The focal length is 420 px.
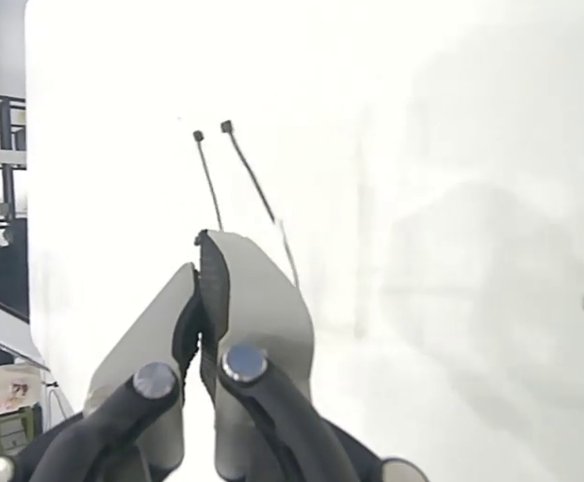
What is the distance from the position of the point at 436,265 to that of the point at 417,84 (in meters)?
0.061

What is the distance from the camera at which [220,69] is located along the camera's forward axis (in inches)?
9.36

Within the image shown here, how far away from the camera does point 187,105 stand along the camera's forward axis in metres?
0.267

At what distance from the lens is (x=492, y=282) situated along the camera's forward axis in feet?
0.444

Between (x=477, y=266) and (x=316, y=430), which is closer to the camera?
(x=316, y=430)

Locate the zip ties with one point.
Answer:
[208,180]

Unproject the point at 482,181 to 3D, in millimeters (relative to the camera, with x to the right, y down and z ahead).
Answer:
(55, -17, 137)

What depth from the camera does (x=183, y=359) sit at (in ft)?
0.329

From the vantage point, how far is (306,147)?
0.632ft

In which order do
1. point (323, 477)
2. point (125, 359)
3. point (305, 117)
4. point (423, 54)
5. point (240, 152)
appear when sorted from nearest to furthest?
point (323, 477)
point (125, 359)
point (423, 54)
point (305, 117)
point (240, 152)

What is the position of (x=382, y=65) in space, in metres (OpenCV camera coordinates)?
(0.031, -0.063, 0.162)

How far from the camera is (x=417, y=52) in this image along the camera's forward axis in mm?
153

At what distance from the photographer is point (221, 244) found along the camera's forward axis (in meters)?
0.116

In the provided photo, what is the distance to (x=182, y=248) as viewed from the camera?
28.7cm

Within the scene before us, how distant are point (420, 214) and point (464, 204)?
0.015 metres

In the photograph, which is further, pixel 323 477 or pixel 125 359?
pixel 125 359

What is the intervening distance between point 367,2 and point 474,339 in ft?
0.412

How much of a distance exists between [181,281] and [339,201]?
0.085 m
